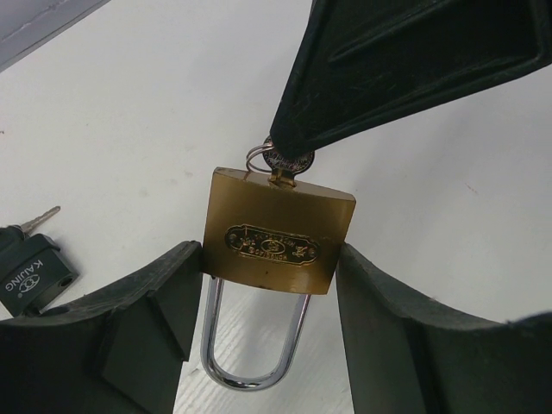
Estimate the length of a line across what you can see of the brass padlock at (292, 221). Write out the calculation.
Actual size ~ 5.4 cm
Opposite edges: (208, 209), (347, 229)
Size in pixels = sqrt((347 - 208)**2 + (229 - 209)**2) = 140 px
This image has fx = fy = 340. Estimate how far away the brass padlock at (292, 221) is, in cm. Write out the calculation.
Distance from the camera = focal length * actual size / size in pixels = 340 * 5.4 / 140 = 13.1 cm
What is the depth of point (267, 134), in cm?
35.6
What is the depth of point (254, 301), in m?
0.29
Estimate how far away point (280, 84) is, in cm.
38.0
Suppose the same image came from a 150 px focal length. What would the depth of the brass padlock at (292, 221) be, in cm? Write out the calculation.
Distance from the camera = focal length * actual size / size in pixels = 150 * 5.4 / 140 = 5.8 cm
